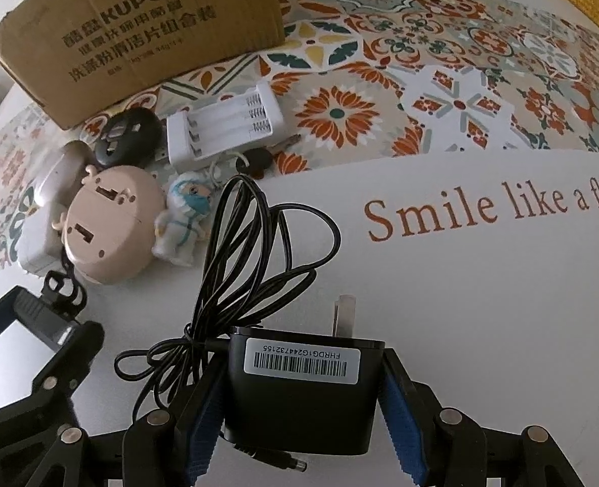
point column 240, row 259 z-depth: 12.6 centimetres
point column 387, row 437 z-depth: 12.1 centimetres
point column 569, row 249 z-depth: 14.0 centimetres
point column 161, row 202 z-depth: 15.5 centimetres
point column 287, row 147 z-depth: 18.6 centimetres
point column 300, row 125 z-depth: 19.1 centimetres
